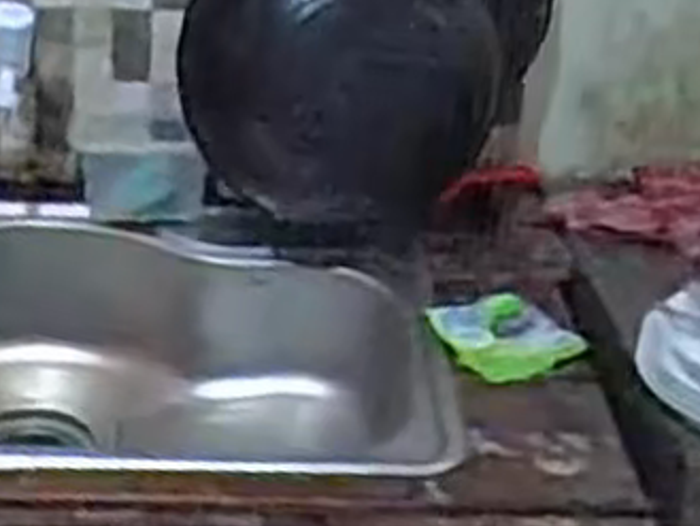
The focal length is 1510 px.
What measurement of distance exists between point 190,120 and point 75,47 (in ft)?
0.54

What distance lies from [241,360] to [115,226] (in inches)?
8.02

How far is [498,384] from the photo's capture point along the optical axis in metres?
1.43

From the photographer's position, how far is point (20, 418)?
1676mm

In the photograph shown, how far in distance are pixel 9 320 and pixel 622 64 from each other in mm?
751

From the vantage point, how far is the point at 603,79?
1729 millimetres

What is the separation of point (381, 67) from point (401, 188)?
0.13 metres

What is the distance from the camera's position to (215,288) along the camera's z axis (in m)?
1.67

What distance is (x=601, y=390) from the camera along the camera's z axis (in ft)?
4.65

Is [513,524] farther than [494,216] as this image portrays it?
No

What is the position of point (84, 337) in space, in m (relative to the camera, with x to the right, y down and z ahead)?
(-0.298, 0.084, 1.686)

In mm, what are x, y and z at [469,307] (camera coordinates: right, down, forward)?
(116, 44, 1477)

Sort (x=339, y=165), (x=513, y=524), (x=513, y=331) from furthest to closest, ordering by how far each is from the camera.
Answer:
1. (x=339, y=165)
2. (x=513, y=331)
3. (x=513, y=524)

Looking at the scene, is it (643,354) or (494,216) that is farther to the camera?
(494,216)

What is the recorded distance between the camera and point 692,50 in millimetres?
1730

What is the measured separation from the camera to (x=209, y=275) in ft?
5.46

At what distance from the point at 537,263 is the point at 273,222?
0.29 metres

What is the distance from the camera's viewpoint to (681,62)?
1.73 metres

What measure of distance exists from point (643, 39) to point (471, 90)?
0.24m

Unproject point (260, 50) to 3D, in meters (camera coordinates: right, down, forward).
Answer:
(-0.096, -0.227, 1.608)

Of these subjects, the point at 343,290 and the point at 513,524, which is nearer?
the point at 513,524

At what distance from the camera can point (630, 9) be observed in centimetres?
170.6

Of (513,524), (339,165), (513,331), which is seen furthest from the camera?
(339,165)
